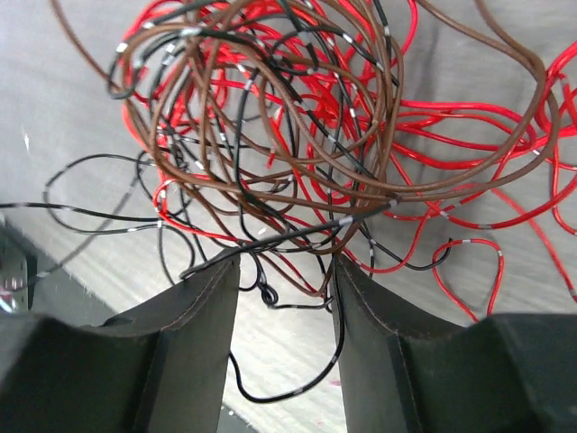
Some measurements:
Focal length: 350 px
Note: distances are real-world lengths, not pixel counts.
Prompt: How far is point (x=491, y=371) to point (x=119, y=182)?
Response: Around 10.2 in

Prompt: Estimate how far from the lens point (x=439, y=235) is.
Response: Around 5.5 in

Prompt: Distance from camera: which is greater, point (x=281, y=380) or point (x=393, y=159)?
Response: Point (x=281, y=380)

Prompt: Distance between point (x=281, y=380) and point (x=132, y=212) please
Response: Around 5.9 in

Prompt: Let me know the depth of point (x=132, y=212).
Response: Around 9.8 in

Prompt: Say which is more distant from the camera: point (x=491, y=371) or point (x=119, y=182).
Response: Point (x=119, y=182)

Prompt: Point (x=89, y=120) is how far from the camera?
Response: Around 10.1 in

